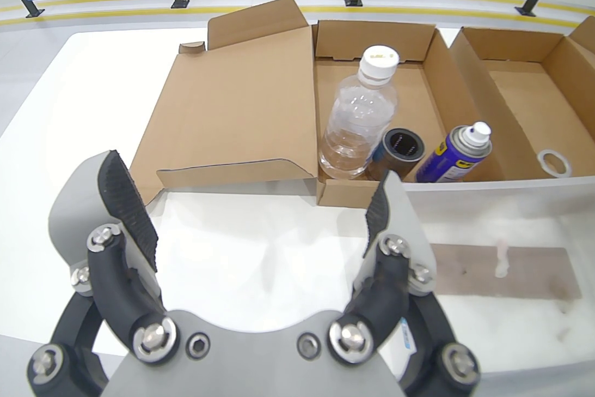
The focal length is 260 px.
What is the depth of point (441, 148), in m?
0.30
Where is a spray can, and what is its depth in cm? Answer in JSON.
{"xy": [465, 146], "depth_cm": 27.2}
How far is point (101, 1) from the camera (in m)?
2.29
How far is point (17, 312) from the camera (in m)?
0.29
